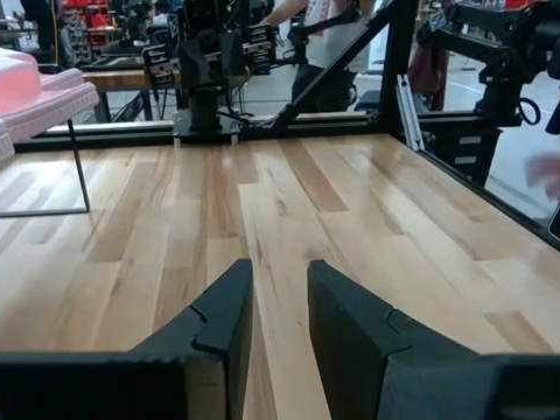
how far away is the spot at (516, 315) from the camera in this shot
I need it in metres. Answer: 0.329 m
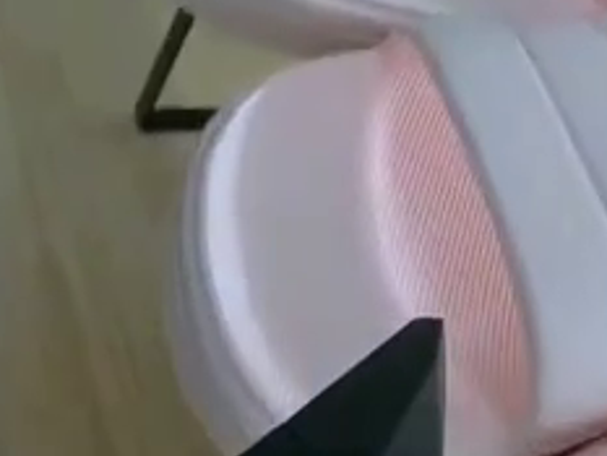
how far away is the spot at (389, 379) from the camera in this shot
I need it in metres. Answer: 0.085 m
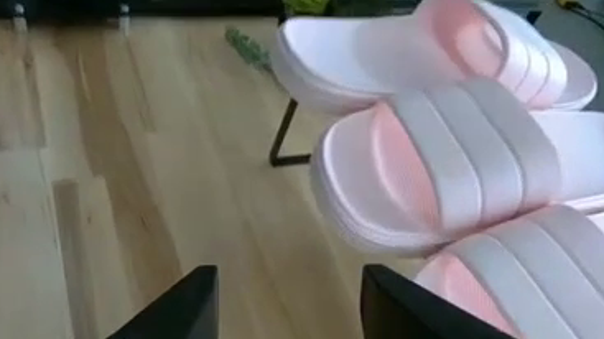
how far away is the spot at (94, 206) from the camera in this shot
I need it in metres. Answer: 0.432 m
